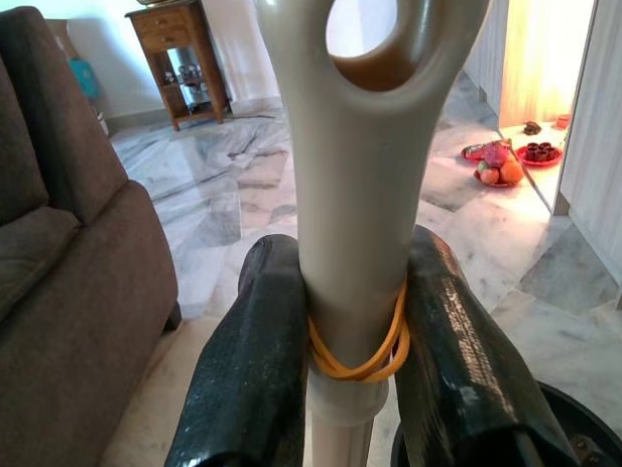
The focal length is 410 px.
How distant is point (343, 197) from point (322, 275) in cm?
1.6

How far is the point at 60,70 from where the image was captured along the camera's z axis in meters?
0.844

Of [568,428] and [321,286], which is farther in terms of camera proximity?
[568,428]

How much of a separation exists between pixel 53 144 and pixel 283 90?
36.84 inches

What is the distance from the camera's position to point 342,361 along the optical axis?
83 millimetres

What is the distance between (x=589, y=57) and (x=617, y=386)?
2.507ft

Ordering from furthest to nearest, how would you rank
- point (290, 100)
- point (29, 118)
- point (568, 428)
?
point (29, 118)
point (568, 428)
point (290, 100)

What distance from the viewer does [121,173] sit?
0.946m

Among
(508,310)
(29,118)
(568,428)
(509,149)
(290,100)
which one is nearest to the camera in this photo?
(290,100)

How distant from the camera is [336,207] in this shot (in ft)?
0.209

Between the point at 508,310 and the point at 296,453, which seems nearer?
the point at 296,453

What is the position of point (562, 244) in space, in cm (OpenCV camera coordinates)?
(72.0, 3.2, 117.0)

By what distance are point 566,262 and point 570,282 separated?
0.259 ft

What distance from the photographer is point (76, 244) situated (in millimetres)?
825

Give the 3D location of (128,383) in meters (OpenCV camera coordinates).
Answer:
(-0.398, 0.328, 0.907)

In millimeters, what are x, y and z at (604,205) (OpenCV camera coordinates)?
(711, -68, 986)

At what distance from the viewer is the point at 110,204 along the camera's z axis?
90.2cm

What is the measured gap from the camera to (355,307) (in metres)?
0.074

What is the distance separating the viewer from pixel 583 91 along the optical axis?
1040 mm

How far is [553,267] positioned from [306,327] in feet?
4.029

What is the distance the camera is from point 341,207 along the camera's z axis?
0.063 m

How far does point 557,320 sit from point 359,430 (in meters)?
1.040

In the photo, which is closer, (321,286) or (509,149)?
(321,286)
